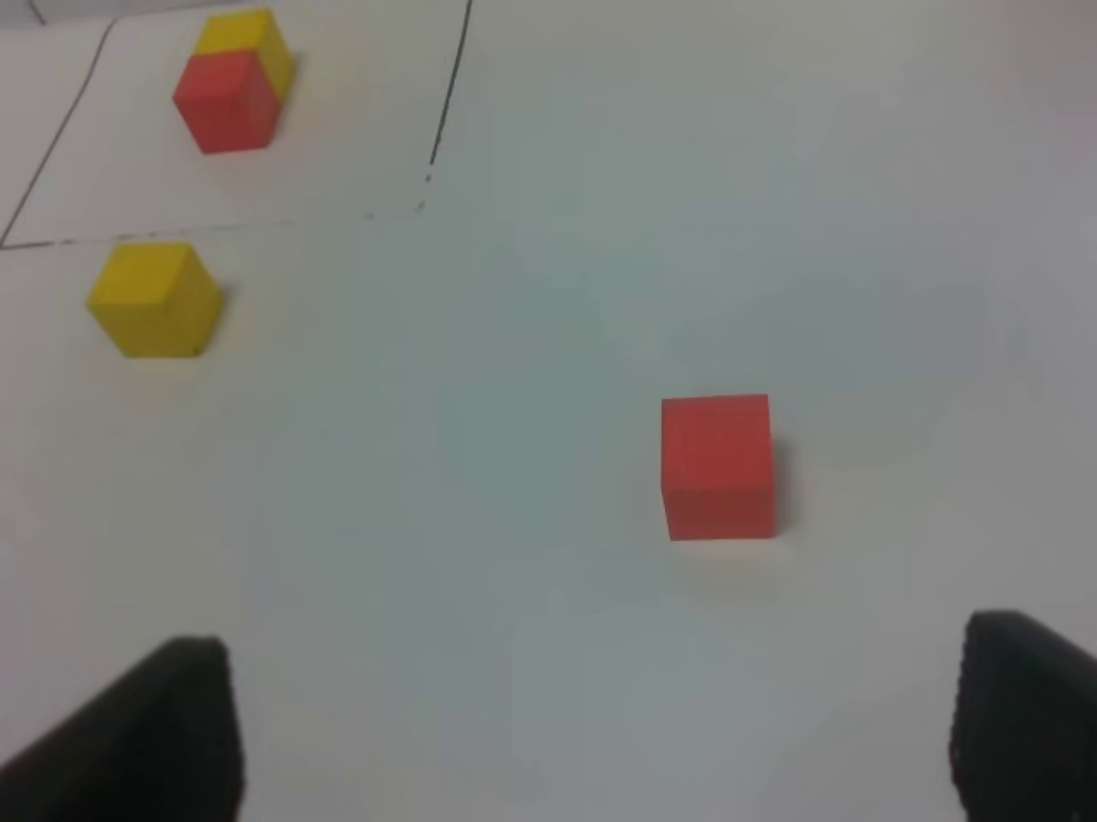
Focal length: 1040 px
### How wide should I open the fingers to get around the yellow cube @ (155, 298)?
Best guess: 59 mm.

